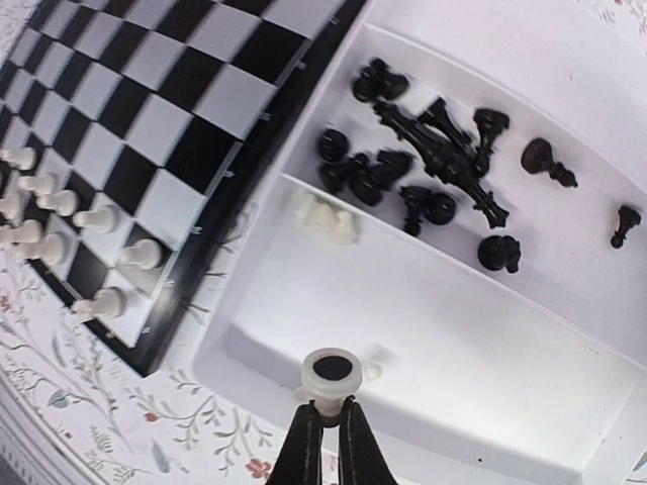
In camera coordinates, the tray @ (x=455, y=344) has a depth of 16 centimetres.
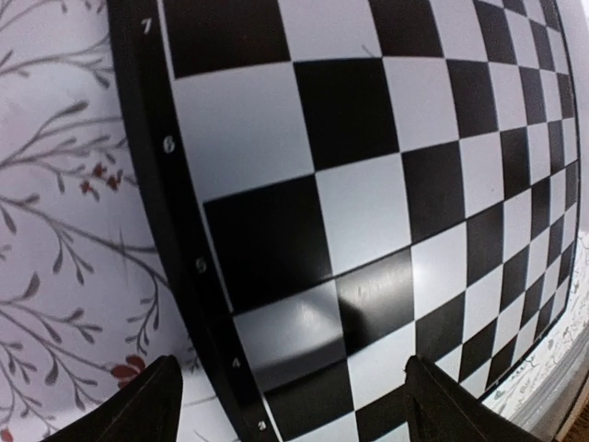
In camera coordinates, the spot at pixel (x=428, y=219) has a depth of 11 centimetres.
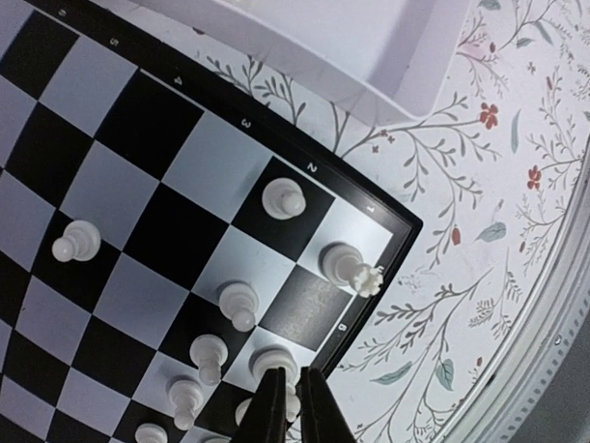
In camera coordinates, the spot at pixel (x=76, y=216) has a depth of 11 centimetres.
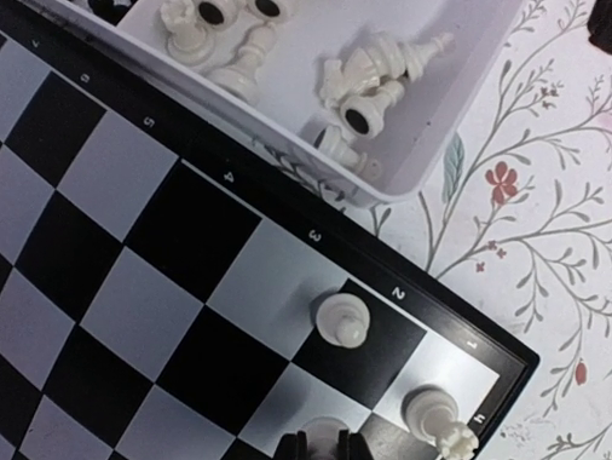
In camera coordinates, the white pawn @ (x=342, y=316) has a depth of 12 centimetres.
